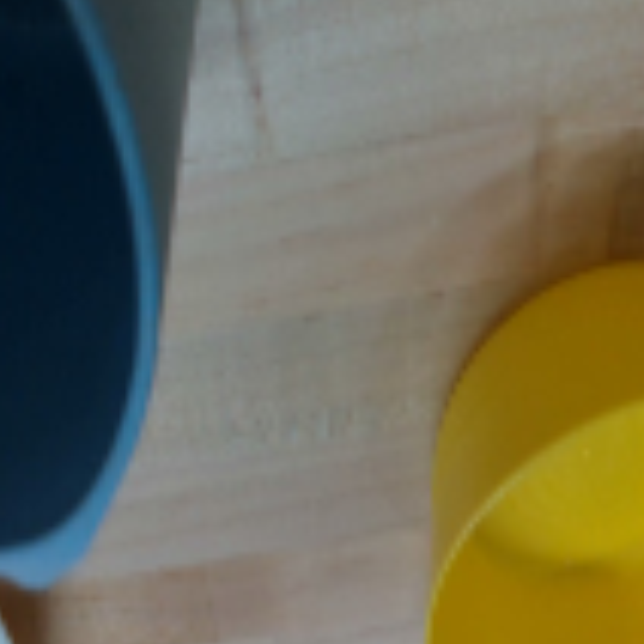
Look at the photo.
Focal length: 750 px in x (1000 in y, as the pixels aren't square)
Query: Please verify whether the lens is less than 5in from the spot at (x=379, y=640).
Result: No.
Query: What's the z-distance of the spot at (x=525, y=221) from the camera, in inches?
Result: 7.4
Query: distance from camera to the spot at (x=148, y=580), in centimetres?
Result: 24.9
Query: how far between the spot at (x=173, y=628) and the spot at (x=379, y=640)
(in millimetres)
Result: 74
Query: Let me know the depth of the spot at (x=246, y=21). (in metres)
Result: 0.161
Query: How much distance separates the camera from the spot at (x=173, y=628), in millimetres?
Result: 263
